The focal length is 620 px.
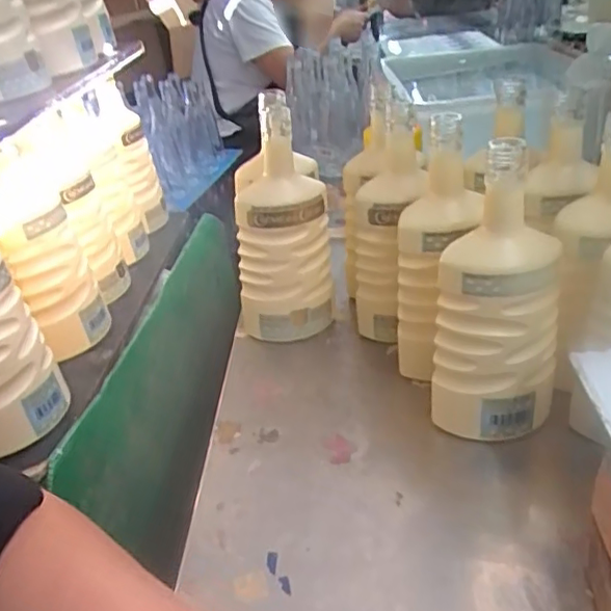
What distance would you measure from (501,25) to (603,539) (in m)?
1.191

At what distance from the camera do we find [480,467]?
0.539 m

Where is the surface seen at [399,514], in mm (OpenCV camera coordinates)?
(75, 166, 491)

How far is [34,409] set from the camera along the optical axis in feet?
1.856

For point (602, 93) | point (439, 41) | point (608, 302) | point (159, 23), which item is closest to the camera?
point (608, 302)

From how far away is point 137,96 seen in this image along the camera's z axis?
50.06 inches

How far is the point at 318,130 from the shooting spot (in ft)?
3.803

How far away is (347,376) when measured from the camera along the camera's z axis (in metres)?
0.642

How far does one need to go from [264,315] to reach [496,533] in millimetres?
334

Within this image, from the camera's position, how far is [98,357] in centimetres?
69.4

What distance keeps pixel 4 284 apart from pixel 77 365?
0.567ft

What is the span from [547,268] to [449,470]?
0.623ft

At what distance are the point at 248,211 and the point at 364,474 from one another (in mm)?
281

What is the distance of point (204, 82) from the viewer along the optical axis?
158.3cm

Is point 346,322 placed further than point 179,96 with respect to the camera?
No

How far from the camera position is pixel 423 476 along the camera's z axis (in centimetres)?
52.9

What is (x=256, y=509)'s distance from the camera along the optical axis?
0.507 metres

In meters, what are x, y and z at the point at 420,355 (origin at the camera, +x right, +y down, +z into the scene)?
(0.114, 0.050, 0.616)

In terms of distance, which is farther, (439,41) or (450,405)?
(439,41)

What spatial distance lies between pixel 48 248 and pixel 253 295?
21.8cm

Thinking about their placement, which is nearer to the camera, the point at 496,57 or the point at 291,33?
the point at 496,57

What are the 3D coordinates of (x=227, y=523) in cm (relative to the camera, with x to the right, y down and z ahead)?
(-6.3, 17.4, 49.5)

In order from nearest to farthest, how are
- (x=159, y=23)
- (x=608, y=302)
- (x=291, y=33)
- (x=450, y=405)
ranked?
(x=608, y=302)
(x=450, y=405)
(x=291, y=33)
(x=159, y=23)
